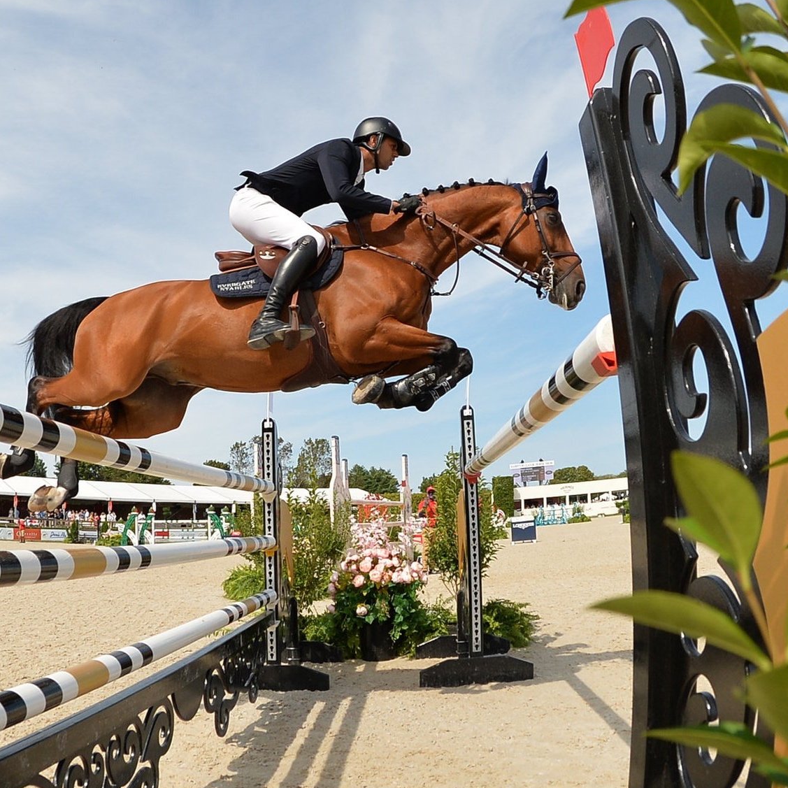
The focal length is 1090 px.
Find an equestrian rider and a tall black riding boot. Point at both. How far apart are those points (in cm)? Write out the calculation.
Equestrian rider: pixel (303, 194), depth ≈ 502.3 cm
Tall black riding boot: pixel (282, 294), depth ≈ 443.9 cm
Gap in the image plane ≈ 49.1 cm
Depth gap = 502.3 − 443.9 = 58.4 cm
Total distance = √(gap in the image plane² + depth gap²) = √(49.1² + 58.4²) = 76.3 cm
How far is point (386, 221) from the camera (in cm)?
491.9
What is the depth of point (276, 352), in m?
4.547
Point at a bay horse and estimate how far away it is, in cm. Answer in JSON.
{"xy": [354, 308], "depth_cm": 452.5}
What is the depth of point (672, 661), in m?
1.809
